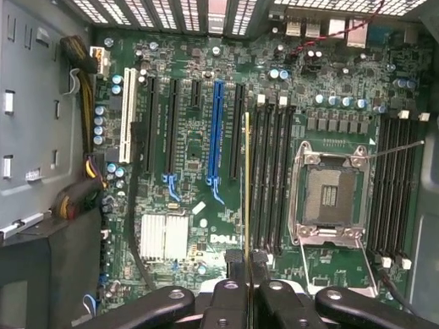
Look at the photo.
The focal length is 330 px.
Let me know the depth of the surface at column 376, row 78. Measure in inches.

12.5 inches.

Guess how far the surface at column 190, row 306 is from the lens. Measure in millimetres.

97 millimetres.

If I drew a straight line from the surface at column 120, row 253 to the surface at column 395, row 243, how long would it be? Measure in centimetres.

27.2 centimetres.

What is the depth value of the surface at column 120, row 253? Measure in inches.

12.8 inches.

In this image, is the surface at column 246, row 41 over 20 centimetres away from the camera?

Yes.

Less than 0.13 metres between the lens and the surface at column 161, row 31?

No.

